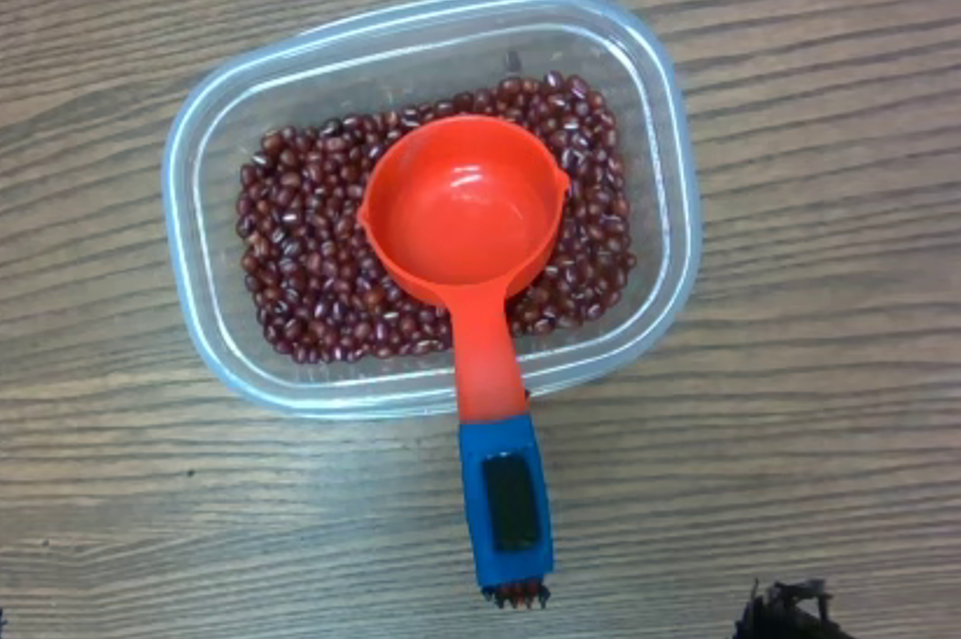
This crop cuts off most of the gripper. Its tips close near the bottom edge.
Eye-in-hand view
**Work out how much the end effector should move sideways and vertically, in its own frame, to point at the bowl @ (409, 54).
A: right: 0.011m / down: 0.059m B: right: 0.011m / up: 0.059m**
B

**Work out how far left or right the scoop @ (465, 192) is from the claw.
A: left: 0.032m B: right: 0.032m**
B

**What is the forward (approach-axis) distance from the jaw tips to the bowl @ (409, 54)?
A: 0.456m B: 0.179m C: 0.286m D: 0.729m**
B

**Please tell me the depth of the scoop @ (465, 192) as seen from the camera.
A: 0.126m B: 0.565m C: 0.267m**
C

